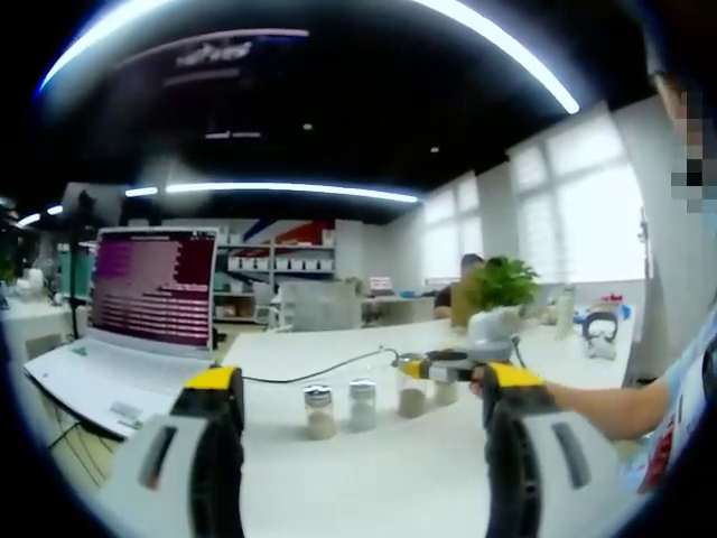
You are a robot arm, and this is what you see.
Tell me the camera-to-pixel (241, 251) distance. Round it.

It's roughly 4.9 metres from the lens.

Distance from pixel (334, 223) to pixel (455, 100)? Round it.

That's roughly 4.2 metres.

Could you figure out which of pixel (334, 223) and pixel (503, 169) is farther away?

Pixel (334, 223) is the more distant one.

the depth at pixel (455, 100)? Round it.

It's roughly 1.8 metres from the lens.

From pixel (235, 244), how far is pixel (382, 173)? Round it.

3.6 metres

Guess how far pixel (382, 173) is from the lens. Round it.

I'd estimate 3.7 metres.

